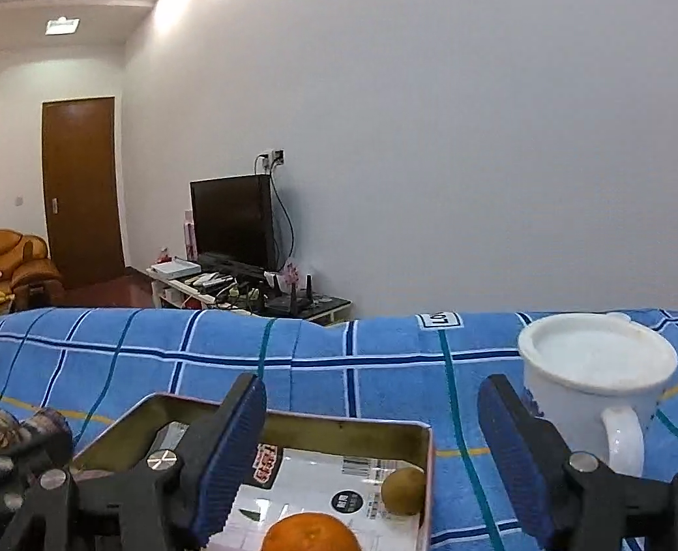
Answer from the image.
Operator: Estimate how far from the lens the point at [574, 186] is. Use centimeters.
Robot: 96.2 cm
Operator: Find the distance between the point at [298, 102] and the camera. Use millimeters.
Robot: 1695 mm
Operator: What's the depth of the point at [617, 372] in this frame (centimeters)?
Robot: 16.8 cm
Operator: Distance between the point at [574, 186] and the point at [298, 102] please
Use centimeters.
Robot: 123.7 cm
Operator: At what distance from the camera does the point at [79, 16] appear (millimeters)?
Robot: 2680 mm
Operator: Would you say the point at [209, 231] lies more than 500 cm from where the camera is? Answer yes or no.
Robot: no
